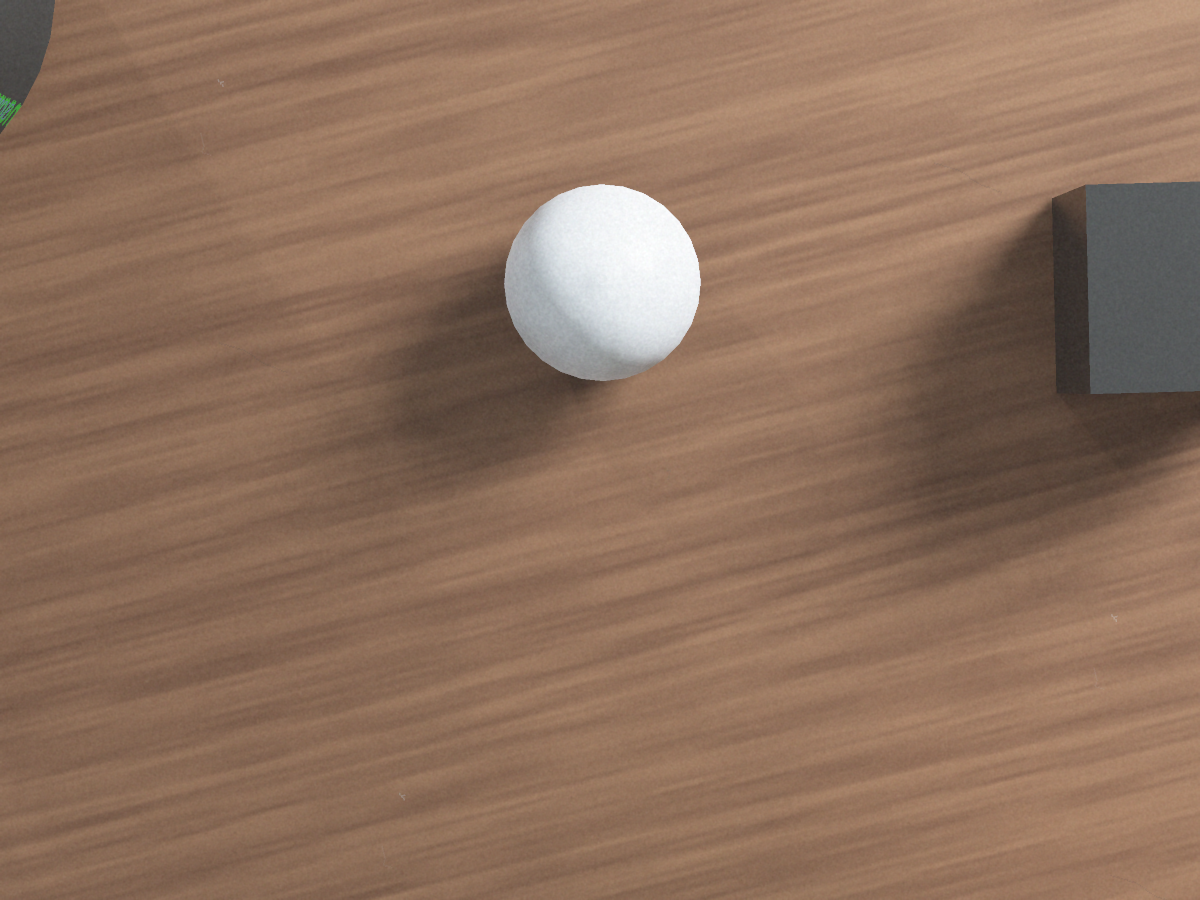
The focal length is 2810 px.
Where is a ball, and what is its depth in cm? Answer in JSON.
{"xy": [602, 282], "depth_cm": 55.0}
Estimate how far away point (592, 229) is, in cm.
55.2
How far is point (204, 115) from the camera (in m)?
0.589
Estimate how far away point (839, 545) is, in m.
0.591
